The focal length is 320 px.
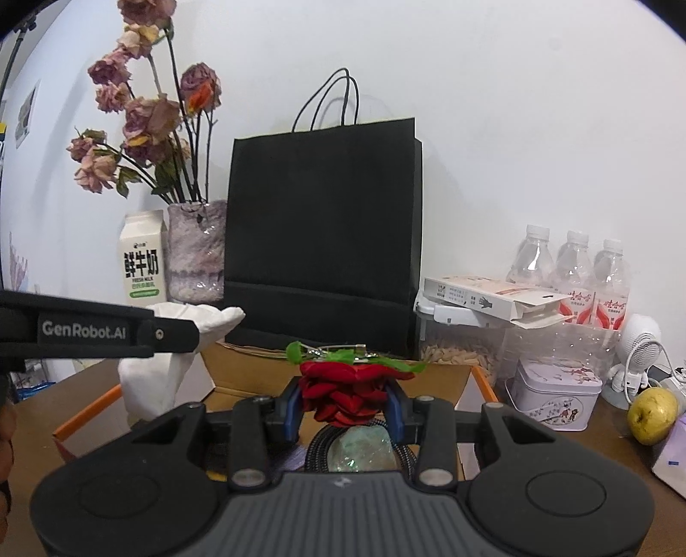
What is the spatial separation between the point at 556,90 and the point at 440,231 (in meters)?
0.298

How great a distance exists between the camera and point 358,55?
1.245ft

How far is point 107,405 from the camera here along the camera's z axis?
208 millimetres

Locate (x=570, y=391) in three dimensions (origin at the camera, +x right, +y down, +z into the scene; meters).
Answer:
(0.249, 0.091, 0.279)

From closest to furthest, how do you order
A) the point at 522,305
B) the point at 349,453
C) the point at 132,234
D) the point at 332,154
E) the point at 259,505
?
the point at 259,505 → the point at 349,453 → the point at 522,305 → the point at 332,154 → the point at 132,234

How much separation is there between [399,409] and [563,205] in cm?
41.7

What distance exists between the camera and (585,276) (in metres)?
0.348

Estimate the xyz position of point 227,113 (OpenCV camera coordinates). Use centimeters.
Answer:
(-21.3, -35.6, 47.1)

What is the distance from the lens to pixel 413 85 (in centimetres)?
37.2

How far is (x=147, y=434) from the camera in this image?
2.66 inches

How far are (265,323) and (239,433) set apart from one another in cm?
34.6

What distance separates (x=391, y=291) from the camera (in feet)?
1.128

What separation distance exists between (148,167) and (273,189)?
0.269 m

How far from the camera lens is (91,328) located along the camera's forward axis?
79 mm

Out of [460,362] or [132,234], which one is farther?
[132,234]

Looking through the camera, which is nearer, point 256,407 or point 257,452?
point 257,452

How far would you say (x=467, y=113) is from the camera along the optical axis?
36.1 cm

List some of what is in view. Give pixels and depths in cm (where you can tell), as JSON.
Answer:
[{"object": "braided black cable", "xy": [318, 446]}, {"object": "tin", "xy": [553, 393], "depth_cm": 28.5}, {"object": "yellow-green fruit", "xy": [651, 415]}, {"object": "clear container", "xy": [463, 348]}, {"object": "red artificial rose", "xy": [343, 391], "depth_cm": 12.1}]
